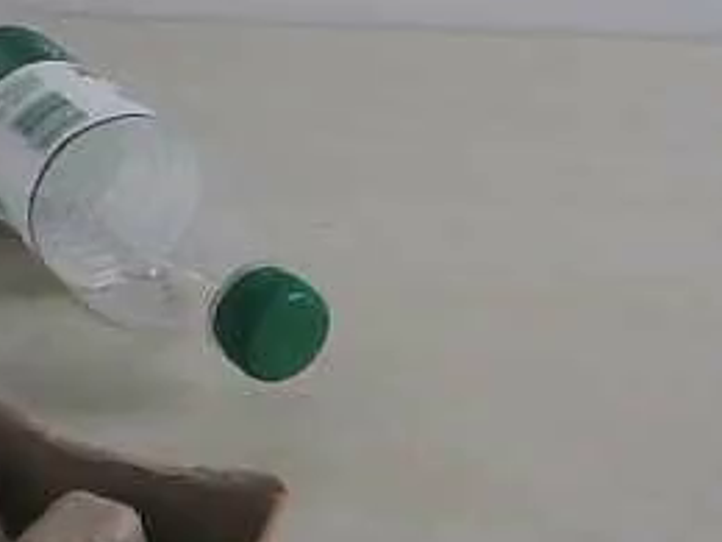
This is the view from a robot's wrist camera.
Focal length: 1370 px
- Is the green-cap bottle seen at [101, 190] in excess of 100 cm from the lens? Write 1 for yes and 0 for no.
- 0
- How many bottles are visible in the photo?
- One bottle.
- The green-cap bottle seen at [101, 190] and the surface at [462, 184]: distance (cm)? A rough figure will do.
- The distance is about 15 cm.
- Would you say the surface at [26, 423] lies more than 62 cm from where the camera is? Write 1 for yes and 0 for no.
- 0
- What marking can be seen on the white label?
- The white label bears a blurry greenish printed patch.
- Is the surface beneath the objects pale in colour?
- Yes, the surface is pale.
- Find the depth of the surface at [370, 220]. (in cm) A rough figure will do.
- I'd estimate 52 cm.
